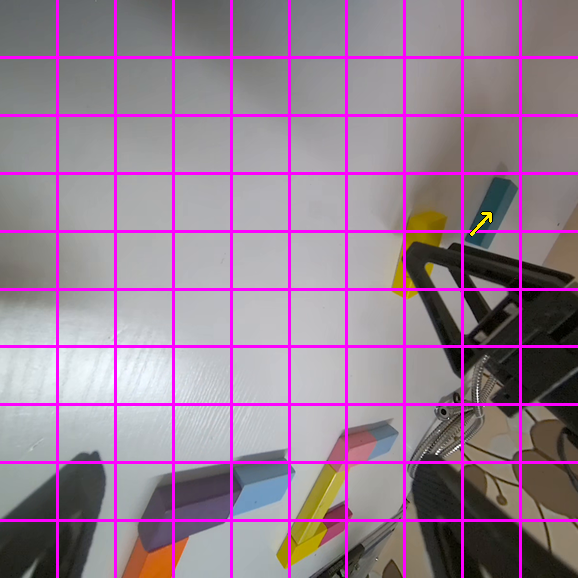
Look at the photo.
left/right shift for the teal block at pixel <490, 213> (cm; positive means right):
21.7
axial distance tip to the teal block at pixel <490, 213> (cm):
23.7
